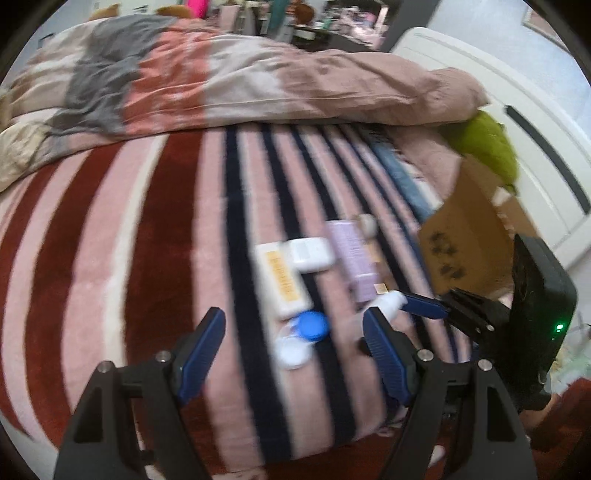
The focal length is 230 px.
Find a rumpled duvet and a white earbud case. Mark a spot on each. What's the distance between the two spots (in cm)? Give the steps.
Rumpled duvet: at (240, 78), depth ≈ 32.5 cm
White earbud case: at (310, 255), depth ≈ 24.8 cm
Difference in the image plane ≈ 34.9 cm
Depth difference = 32.5 − 24.8 = 7.7 cm
Total distance = √(difference in the image plane² + depth difference²) = √(34.9² + 7.7²) = 35.7 cm
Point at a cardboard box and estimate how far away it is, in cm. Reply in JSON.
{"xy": [469, 236], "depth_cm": 23.6}
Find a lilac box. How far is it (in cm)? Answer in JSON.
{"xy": [355, 259], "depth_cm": 24.9}
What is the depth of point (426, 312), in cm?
18.1
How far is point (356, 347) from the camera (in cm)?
21.7
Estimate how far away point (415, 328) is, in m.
0.248
